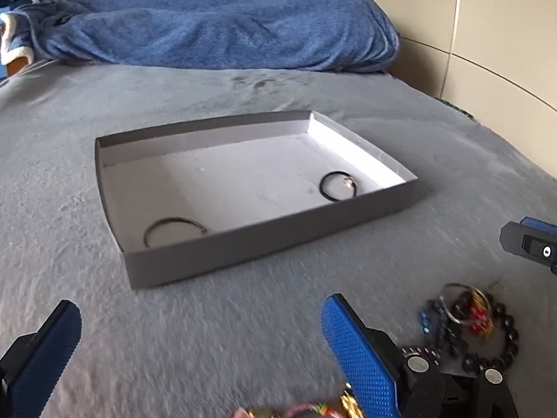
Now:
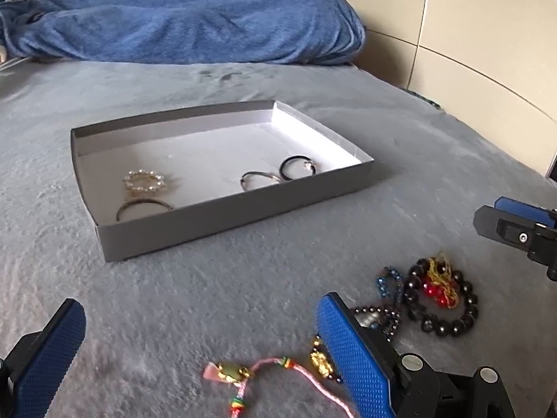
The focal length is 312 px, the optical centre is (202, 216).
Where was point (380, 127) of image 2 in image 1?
[418, 140]
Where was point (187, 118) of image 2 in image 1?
[221, 128]
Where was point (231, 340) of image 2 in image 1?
[264, 383]
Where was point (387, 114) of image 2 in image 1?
[424, 126]
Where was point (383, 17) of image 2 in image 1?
[414, 24]
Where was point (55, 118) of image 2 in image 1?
[81, 124]
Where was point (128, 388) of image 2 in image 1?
out of view
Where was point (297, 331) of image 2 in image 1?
[336, 373]
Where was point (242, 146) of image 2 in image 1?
[279, 159]
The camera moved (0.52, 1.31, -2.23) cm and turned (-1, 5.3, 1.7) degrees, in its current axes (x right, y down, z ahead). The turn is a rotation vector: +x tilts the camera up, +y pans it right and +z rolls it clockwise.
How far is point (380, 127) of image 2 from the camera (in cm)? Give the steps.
Match in image 1: (418, 140)
Lens distortion: too large to triangulate
Depth ~ 50.7 cm
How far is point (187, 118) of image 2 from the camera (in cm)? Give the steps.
Match in image 1: (221, 128)
Lens distortion: small
Without the rotation = (221, 128) rotated by (1, -5.3, -1.7) degrees = (189, 122)
Disparity in y = 122 - 118 = 4 px, too small to triangulate
Depth ~ 38.7 cm
